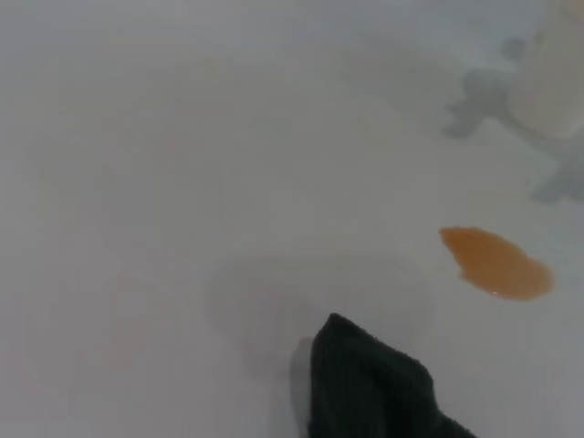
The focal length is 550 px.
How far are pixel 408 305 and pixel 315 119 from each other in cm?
14.1

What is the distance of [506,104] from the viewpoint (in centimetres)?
40.2

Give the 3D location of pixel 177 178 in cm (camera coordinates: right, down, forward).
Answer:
(-5.6, -2.2, 28.7)

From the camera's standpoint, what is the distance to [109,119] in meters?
0.31

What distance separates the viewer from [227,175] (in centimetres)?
29.6

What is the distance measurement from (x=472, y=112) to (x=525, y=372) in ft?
0.66

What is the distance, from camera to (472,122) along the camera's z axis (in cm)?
37.9

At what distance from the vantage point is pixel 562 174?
0.36m

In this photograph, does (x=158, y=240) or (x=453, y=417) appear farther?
(x=158, y=240)

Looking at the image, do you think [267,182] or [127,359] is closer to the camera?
[127,359]

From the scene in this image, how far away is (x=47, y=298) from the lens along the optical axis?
0.23m

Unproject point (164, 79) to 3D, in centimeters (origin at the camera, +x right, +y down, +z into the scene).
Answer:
(-7.5, -8.7, 34.5)

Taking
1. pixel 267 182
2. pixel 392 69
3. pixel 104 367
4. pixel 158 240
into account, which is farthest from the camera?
pixel 392 69

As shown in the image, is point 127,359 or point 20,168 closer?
point 127,359

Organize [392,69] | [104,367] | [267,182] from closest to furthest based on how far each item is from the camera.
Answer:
1. [104,367]
2. [267,182]
3. [392,69]

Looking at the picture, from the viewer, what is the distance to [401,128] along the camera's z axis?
359 millimetres

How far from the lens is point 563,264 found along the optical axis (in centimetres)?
29.9

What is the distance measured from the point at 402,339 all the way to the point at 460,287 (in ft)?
0.16

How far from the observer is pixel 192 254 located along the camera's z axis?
0.837 ft

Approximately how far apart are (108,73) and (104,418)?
21.6 cm

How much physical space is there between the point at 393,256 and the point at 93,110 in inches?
7.18

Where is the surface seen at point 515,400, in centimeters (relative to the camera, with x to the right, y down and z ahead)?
(9.6, 7.5, 23.5)

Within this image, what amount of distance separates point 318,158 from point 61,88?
0.497 feet
